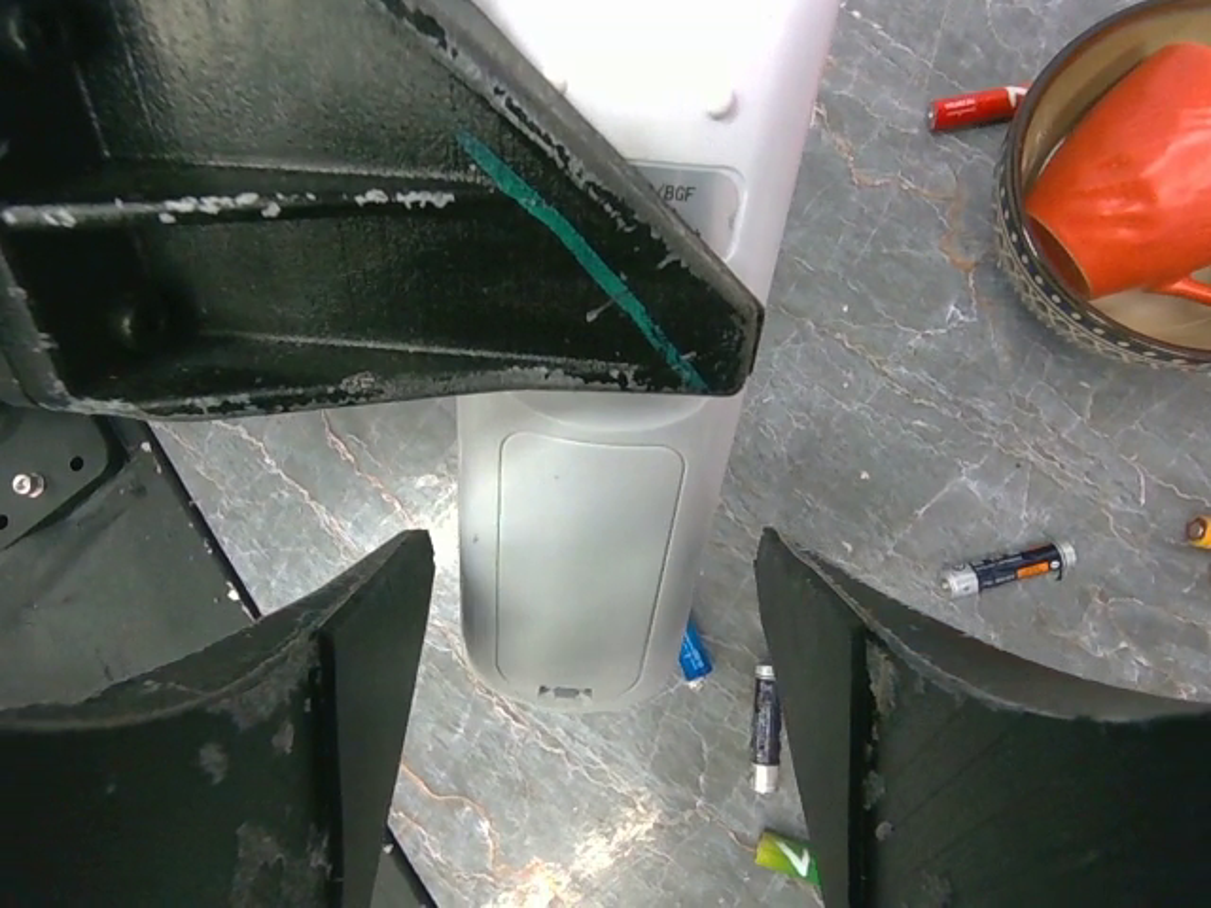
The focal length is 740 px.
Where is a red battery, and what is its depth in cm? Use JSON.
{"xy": [975, 108], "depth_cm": 27.0}
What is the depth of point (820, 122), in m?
0.287
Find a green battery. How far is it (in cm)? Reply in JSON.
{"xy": [786, 857], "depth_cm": 24.3}
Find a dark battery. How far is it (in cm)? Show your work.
Position in the image: (761, 710)
Endpoints: (766, 664), (766, 793)
Size in the image = 793 - 664 = 129 px
True size: about 4.3 cm
Depth = focal length * true size / size in the image = 740 * 4.3 / 129 = 24.7 cm
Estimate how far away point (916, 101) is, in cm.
28.2
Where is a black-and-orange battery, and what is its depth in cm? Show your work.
Position in the image: (1013, 562)
Endpoints: (945, 581), (1076, 556)
Size in the image = sqrt((1076 - 945)^2 + (581 - 556)^2) = 133 px
True size: about 4.3 cm
Depth = focal length * true size / size in the image = 740 * 4.3 / 133 = 23.9 cm
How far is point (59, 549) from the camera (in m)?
0.306
